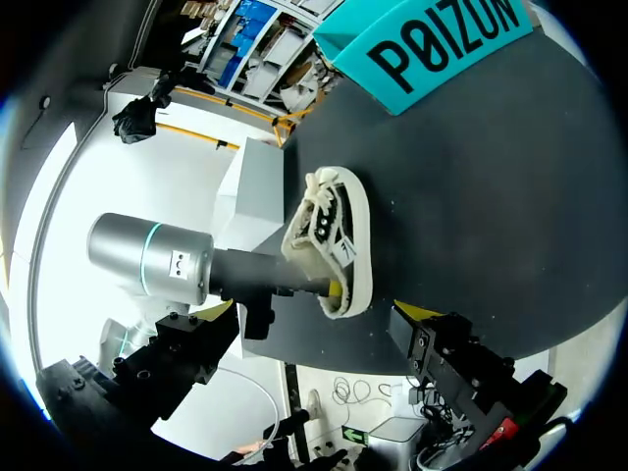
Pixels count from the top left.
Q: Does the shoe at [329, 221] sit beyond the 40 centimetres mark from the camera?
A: no
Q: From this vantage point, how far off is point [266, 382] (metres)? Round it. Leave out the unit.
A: 1.43
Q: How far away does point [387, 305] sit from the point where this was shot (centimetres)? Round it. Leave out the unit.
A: 27
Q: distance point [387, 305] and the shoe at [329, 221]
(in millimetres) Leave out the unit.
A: 148
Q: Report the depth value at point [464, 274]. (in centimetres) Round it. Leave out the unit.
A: 19
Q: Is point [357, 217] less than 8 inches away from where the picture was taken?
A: no
